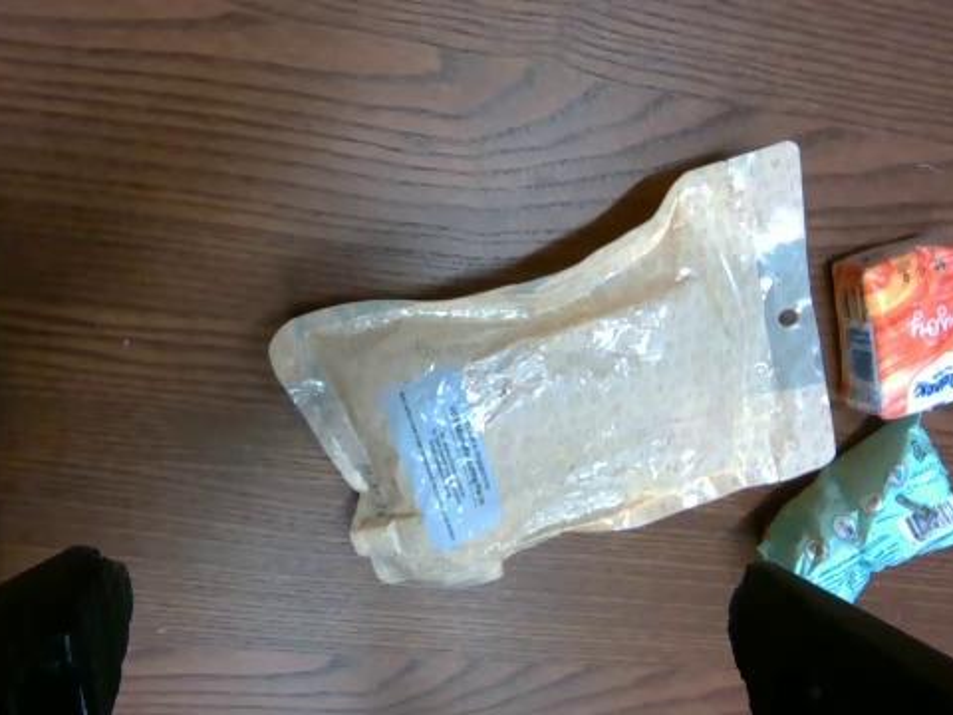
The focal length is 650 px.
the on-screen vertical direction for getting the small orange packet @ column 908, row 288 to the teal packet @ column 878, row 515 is down
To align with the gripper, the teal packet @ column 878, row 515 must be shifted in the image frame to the left.
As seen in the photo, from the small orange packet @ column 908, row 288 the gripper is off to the left.
